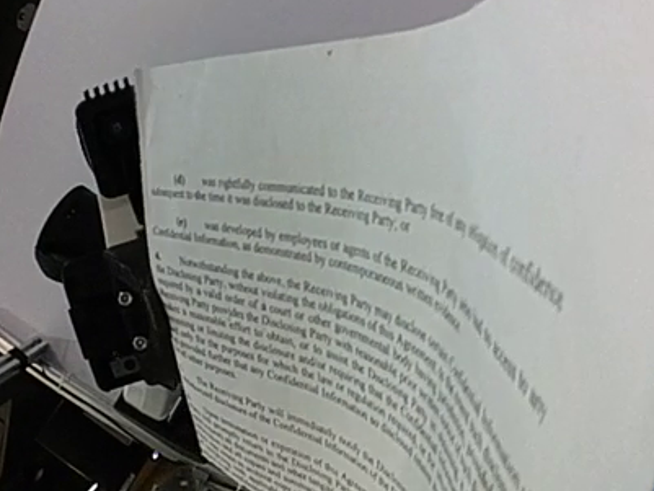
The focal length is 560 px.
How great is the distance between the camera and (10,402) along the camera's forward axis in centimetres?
372.7

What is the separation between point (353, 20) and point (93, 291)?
565 millimetres

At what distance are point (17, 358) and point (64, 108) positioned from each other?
1.405ft

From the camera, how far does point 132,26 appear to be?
740mm

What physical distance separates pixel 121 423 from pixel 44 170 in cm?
45.0

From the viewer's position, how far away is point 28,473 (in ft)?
13.950

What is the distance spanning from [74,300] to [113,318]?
2.1 cm

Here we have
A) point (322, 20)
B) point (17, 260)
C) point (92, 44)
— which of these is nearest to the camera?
point (322, 20)

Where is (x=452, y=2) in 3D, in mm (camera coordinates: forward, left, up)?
(666, -165, 315)

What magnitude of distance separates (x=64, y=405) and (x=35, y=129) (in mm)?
542

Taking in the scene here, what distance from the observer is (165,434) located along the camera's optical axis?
0.576 meters

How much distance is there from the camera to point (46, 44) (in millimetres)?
767

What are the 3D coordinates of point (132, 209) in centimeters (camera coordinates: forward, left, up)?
(26.6, 9.7, 1.7)

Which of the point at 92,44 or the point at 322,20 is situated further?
the point at 92,44

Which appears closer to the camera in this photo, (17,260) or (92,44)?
(92,44)

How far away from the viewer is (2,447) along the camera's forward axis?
3.749 meters

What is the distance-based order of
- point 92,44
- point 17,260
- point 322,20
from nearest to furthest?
1. point 322,20
2. point 92,44
3. point 17,260

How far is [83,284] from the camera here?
248 mm

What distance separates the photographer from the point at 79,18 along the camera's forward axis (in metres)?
0.749

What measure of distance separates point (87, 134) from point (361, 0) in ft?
1.778

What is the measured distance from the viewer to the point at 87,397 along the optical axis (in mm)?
908

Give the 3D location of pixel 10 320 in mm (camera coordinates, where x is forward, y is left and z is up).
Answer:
(898, 574, -145)
